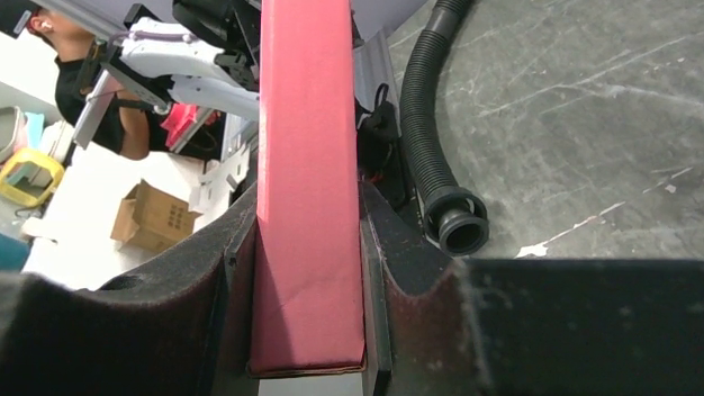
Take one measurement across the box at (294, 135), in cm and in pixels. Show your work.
True span ≈ 2.3 cm
Edge pixels: (260, 137), (356, 134)
Span in the image = √((356 − 260)² + (137 − 134)²) = 96 px
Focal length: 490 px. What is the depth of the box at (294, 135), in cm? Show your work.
Distance = focal length × true span / span in the image = 490 × 2.3 / 96 = 11.7 cm
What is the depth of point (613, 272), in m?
0.033
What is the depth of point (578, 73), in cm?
53.2
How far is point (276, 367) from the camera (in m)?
0.099
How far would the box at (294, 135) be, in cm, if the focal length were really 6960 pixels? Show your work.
Distance = focal length × true span / span in the image = 6960 × 2.3 / 96 = 166.7 cm
